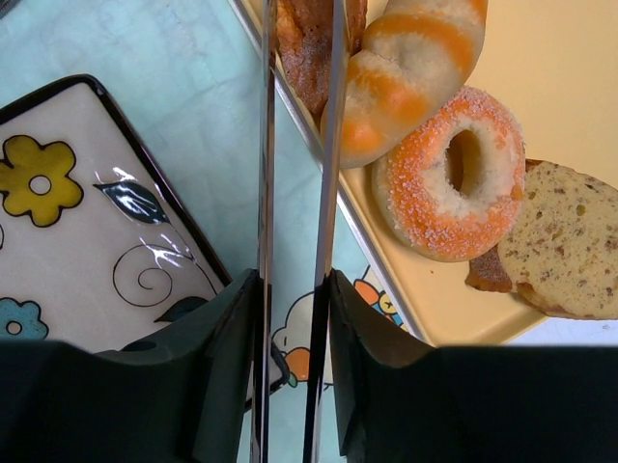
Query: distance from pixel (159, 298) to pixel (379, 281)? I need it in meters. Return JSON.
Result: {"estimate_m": 0.136}
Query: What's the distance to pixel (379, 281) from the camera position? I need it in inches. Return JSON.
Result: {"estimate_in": 9.7}
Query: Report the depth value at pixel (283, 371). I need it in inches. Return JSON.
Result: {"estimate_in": 9.1}
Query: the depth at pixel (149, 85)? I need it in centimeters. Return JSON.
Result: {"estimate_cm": 21.0}
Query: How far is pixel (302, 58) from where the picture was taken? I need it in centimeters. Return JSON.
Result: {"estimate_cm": 19.8}
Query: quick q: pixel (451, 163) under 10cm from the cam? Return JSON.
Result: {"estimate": false}
